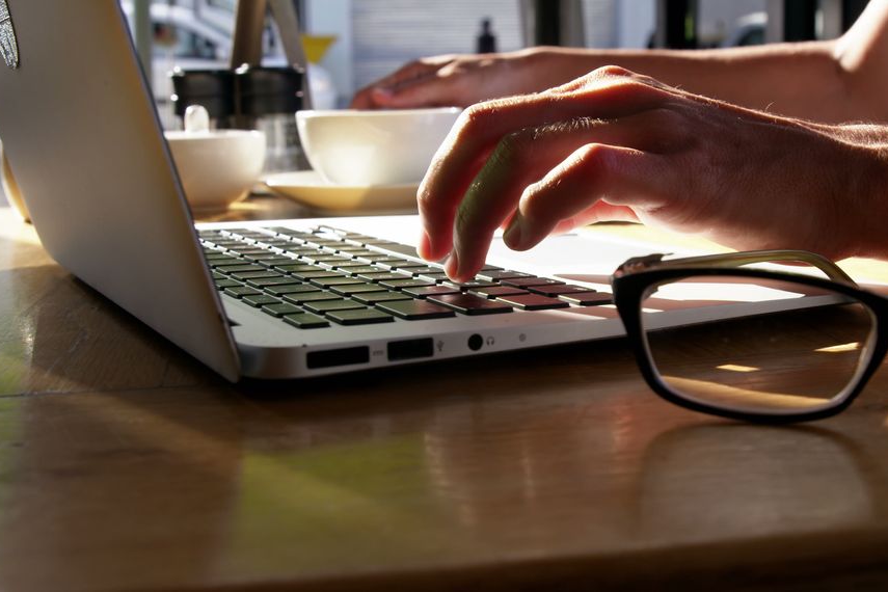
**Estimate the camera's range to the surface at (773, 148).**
About 569 mm from the camera.

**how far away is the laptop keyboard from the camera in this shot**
519 mm, roughly.

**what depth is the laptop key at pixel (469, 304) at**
475 mm.

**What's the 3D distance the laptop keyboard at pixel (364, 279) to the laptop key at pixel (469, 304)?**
Roughly 58 mm in a straight line.

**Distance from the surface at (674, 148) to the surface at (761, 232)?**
Roughly 46 mm in a straight line.

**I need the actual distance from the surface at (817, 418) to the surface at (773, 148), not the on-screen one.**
Estimated: 176 mm.

